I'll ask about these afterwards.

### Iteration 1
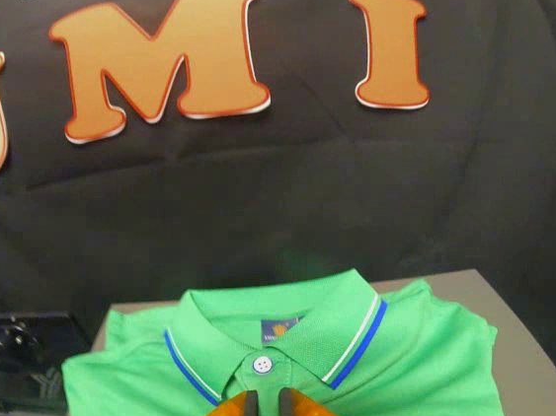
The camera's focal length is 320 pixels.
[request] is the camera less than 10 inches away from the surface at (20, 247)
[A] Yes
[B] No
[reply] B

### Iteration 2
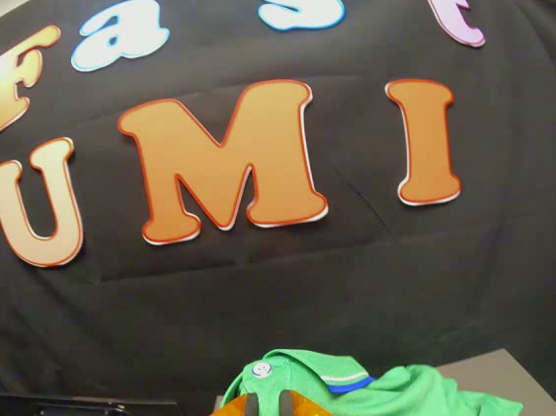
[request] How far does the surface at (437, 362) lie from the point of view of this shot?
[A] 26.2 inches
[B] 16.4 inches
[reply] A
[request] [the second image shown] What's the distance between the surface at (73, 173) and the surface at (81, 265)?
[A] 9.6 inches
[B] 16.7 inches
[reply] A
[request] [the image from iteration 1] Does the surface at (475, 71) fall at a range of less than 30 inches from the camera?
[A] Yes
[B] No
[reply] A

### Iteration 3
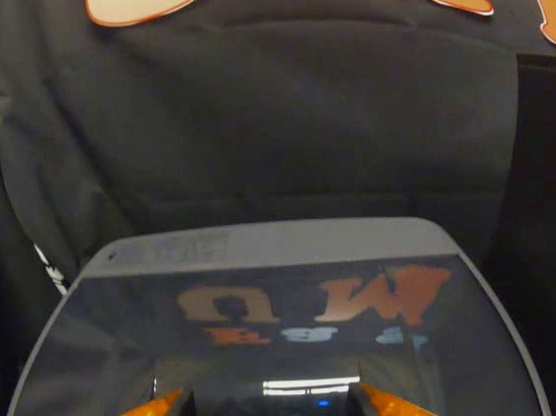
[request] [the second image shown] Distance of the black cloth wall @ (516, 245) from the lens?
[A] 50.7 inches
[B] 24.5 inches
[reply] B
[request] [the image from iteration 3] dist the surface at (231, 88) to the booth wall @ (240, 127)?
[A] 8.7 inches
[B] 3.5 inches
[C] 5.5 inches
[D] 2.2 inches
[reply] B
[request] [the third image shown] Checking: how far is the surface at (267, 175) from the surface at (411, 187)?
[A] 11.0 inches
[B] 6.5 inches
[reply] A
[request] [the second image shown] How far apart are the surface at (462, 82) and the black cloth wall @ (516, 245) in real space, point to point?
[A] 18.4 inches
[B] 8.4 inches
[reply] A
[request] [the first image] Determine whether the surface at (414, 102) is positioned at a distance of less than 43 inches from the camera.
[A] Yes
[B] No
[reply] A
